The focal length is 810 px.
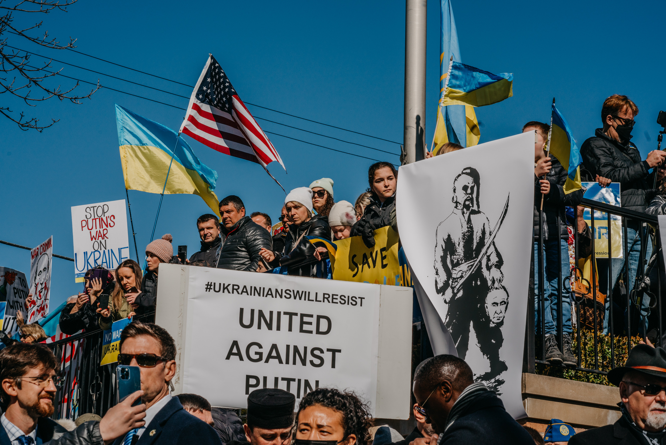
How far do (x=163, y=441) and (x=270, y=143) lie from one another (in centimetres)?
660

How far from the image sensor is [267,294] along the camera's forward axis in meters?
6.16

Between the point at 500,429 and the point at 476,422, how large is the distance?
12 centimetres

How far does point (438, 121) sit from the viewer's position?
8.15 metres

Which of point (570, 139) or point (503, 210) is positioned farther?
point (570, 139)

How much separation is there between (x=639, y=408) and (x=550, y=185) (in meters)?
2.45

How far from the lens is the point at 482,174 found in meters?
5.73

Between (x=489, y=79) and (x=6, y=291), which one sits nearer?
(x=489, y=79)

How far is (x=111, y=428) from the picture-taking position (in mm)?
3389

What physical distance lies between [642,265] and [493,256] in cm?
254

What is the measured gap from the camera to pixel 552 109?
22.5 feet

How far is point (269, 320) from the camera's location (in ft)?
20.0

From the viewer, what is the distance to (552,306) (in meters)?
6.68

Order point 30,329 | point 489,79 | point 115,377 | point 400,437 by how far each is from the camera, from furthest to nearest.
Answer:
point 30,329 → point 115,377 → point 489,79 → point 400,437

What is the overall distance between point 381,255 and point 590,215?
2.62 meters

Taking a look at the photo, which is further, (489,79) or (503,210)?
(489,79)

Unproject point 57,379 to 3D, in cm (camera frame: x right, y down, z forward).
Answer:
(-165, 94, 484)

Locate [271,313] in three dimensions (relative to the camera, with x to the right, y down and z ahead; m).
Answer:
(-0.47, 0.69, 6.10)

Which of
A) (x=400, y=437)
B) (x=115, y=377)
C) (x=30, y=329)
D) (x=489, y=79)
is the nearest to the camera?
(x=400, y=437)

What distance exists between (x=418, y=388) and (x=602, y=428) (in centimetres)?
127

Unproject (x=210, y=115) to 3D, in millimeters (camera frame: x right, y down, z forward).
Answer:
(-1547, -1353, 10188)

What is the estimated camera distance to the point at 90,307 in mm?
10602

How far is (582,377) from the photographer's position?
22.4ft
